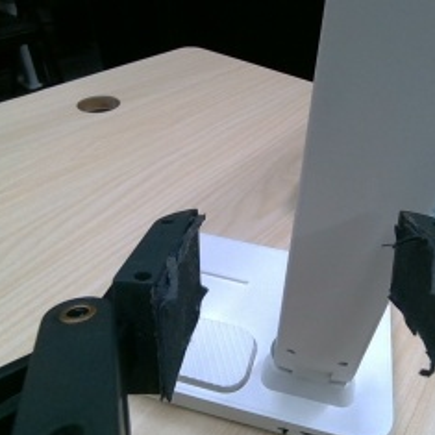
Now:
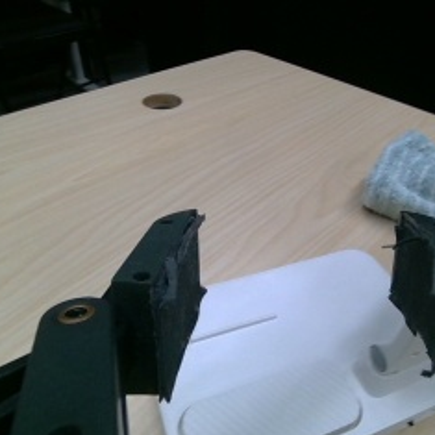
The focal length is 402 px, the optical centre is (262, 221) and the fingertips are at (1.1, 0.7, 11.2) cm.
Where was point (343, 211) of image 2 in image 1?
[284, 210]
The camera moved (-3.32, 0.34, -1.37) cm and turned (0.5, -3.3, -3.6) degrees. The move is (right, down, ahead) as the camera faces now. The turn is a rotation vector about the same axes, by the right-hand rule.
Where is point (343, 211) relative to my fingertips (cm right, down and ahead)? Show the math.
In image 1: (284, 210)
Lens distortion: small
With the camera's turn undone = (284, 210) rotated by (-0.5, 3.3, 3.6) degrees = (308, 216)
Parallax in x = 308 - 343 = -35 px
Pixels from centre = 308 - 262 = 46 px
Depth = (focal length * move right - pixels from centre * move ahead) / parallax = (402 * (-3.32) - 46 * (-1.37)) / (-35) = (-1334.64 - (-63.02)) / (-35) = -1271.62 / (-35) = 36.3 cm
Right of the camera = (x - centre x) * depth / focal length = (343 - 262) * 36.3 / 402 = 7.3 cm
Down from the camera = (y - centre y) * depth / focal length = (211 - 221) * 36.3 / 402 = -0.9 cm
Offset = (right, down, depth) - fingertips = (7.3, -0.9, 36.3) - (1.1, 0.7, 11.2) = (6.2, -1.6, 25.1) cm
Between the fingers? no
